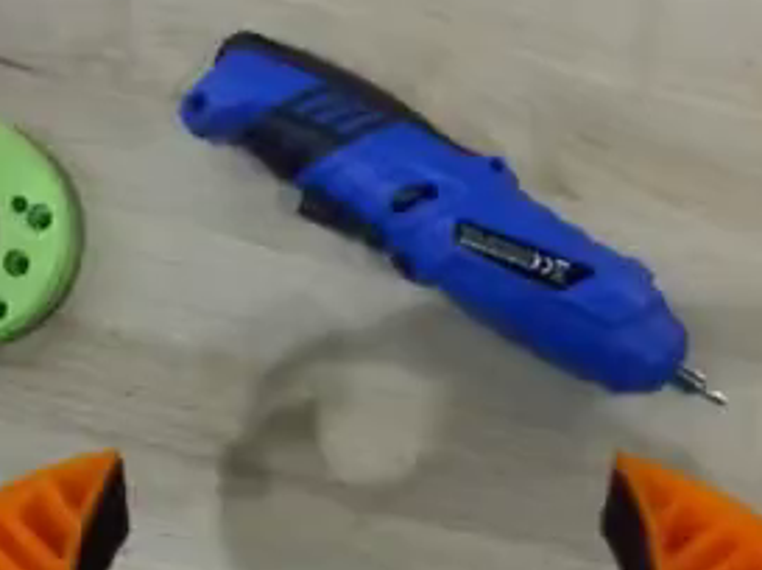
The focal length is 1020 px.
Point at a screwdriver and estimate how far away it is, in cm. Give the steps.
Pixel: (442, 208)
Endpoints: (210, 69), (686, 360)
Size in pixels = √((686 − 210)² + (360 − 69)²) = 558 px
Actual size ≈ 20.0 cm
Distance from the camera = focal length × actual size / size in pixels = 1020 × 20.0 / 558 = 36.6 cm
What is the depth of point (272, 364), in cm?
40.3
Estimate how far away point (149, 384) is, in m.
0.403
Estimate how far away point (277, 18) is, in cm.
39.8
